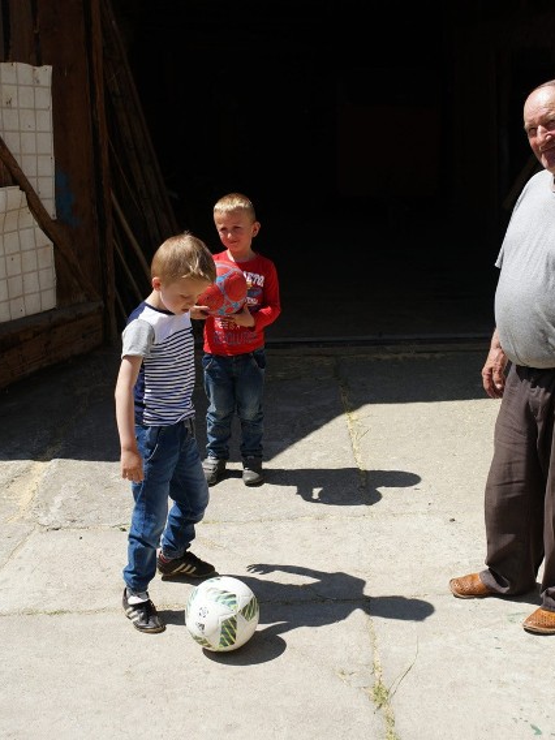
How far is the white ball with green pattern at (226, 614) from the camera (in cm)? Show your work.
Edge pixels: (221, 576), (221, 653)
Real size ≈ 27.1 cm
Size in the image = 653 - 576 = 77 px
Focal length ≈ 1040 px
Distance from the camera = focal length * real size / size in the image = 1040 * 27.1 / 77 = 366.0 cm
